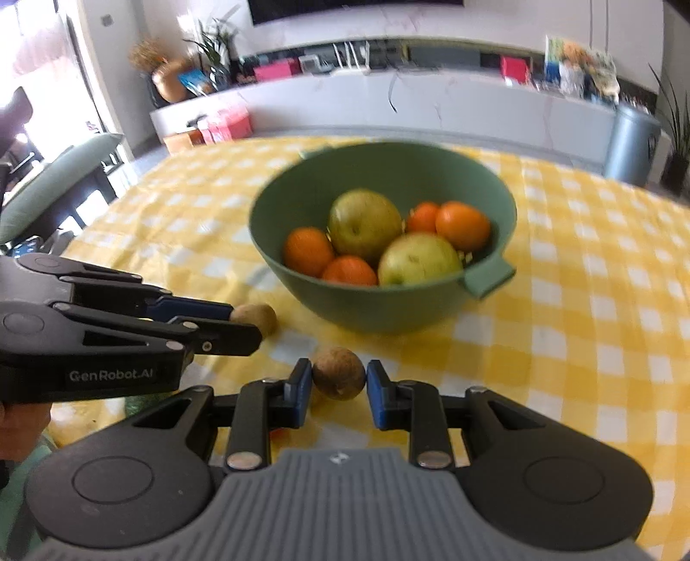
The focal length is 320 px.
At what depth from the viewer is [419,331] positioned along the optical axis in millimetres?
238

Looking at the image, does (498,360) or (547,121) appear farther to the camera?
(547,121)

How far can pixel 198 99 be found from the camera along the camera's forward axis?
177.6 centimetres

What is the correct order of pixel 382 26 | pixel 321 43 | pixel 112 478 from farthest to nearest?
pixel 321 43
pixel 382 26
pixel 112 478

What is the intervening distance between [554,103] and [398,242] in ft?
5.101

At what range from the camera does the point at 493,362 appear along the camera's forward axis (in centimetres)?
21.0

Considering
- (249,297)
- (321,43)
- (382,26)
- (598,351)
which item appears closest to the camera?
(598,351)

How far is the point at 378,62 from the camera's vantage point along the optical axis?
147.2 cm

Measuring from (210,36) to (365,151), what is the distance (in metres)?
2.192

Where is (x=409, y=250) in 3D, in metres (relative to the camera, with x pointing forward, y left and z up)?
(0.214, -0.047, 0.027)

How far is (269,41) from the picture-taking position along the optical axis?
5.124 ft

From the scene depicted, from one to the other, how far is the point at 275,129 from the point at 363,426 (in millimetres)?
1966

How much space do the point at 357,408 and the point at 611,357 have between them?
0.689ft

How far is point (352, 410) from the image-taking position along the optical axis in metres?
0.204

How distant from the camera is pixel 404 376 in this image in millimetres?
216

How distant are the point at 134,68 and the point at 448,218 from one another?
2.898 m

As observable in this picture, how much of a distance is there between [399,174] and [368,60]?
1657 millimetres

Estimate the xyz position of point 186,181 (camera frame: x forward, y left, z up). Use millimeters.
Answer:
(497, 268, 191)

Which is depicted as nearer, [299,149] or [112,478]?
[112,478]

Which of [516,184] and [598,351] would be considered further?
[516,184]

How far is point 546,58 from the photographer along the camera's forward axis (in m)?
1.082

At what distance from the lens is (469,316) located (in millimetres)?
240

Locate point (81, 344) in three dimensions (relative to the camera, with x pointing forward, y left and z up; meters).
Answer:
(0.082, 0.086, -0.018)
